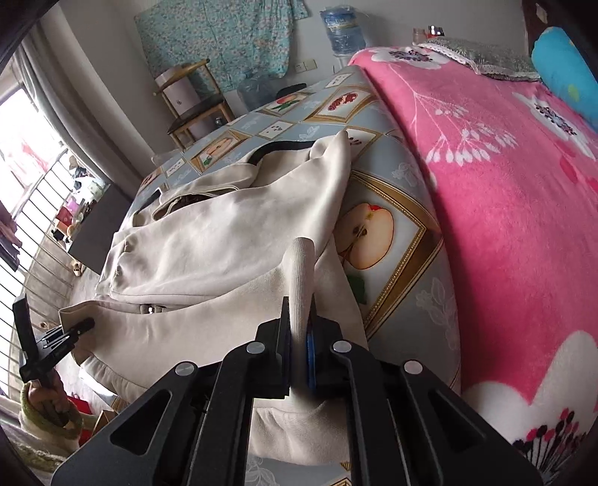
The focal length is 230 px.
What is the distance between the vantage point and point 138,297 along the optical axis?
0.807ft

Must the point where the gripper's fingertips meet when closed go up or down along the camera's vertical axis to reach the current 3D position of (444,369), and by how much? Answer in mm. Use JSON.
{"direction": "down", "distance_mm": 50}

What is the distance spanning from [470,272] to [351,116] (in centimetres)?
28.4

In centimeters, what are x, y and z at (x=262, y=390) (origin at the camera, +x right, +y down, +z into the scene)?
(-1.1, 4.8, 6.6)

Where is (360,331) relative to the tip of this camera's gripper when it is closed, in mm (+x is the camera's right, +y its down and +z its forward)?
(45, 23, 23)

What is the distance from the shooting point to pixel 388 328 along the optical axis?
0.15 meters

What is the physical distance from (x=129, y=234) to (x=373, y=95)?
1.770ft

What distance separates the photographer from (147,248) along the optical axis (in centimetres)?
33.1

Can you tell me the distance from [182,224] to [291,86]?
1652 mm

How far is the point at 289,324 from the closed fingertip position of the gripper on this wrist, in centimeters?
2.6

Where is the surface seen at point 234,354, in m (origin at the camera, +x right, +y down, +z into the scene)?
(-0.022, 0.038, 0.074)

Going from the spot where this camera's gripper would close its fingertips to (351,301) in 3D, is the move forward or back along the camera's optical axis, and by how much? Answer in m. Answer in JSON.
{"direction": "forward", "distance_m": 0.038}

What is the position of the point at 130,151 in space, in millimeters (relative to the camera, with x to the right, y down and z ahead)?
(-1315, -763, 1371)

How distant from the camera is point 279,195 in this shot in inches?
10.68

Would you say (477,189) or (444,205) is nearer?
(477,189)

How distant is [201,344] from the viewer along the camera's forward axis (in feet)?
0.61

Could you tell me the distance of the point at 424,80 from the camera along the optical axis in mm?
308

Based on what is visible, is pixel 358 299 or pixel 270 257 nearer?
pixel 358 299

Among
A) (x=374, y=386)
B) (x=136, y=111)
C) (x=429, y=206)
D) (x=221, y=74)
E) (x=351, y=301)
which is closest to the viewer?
(x=374, y=386)

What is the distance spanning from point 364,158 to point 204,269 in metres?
0.23

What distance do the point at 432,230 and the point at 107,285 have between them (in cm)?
47.9

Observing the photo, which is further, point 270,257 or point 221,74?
point 221,74

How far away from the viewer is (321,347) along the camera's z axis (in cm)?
8.4

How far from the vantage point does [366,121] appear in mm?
288

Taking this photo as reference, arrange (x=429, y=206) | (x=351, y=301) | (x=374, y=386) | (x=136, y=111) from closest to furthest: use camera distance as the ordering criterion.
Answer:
(x=374, y=386), (x=351, y=301), (x=429, y=206), (x=136, y=111)

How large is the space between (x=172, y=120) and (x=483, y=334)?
2.16m

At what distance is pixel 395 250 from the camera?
18.0 cm
